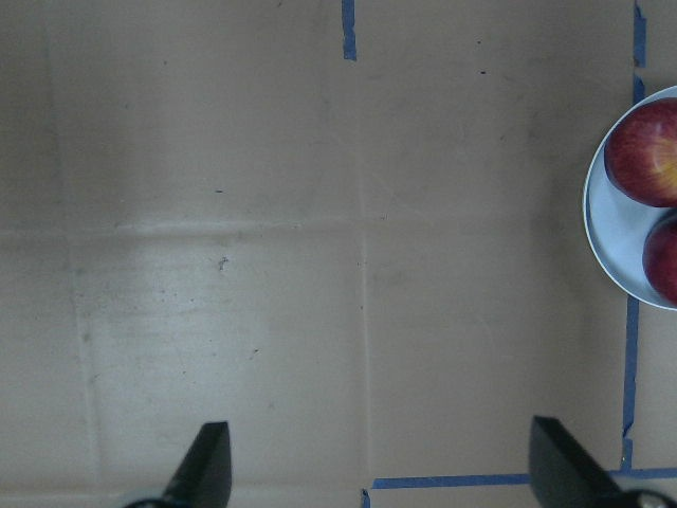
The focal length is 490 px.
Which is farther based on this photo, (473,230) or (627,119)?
(473,230)

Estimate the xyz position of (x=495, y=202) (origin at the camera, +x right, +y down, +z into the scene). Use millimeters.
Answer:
(130, -44, 411)

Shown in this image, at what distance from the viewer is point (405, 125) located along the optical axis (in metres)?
0.404

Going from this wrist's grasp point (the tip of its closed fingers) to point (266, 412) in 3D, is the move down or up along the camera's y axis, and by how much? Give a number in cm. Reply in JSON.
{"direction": "down", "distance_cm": 8.2}

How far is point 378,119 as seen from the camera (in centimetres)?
40.3

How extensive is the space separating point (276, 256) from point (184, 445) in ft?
0.631

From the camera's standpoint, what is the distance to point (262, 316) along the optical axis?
42.7 cm

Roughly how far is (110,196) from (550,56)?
38.1 centimetres

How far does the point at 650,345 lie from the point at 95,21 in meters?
0.538

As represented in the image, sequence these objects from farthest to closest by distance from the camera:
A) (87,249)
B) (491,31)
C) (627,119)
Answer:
(87,249) → (491,31) → (627,119)

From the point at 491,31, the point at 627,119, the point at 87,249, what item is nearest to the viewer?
the point at 627,119

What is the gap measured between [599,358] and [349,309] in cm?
22.1

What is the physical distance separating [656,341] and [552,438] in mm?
365

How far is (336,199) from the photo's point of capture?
16.24 inches

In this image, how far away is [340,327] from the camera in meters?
0.427

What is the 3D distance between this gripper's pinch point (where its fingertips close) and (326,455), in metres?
0.308

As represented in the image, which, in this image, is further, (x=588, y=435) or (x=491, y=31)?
(x=588, y=435)

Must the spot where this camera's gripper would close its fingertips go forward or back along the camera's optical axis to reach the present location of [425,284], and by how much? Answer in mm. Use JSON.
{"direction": "forward", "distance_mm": 260}

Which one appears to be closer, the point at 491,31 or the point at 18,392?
the point at 491,31

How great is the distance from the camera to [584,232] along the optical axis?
0.412 m

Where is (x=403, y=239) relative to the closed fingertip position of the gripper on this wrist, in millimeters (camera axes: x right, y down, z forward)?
(42, -71, 255)

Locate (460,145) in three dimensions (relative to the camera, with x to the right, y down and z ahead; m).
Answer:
(0.100, -0.091, 0.405)

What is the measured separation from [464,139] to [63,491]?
1.570 feet

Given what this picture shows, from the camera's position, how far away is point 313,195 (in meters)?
0.412

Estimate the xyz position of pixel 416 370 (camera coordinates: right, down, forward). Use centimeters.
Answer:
(6.7, 10.1, 43.1)

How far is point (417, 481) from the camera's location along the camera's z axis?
1.452ft

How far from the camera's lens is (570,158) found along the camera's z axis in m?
0.405
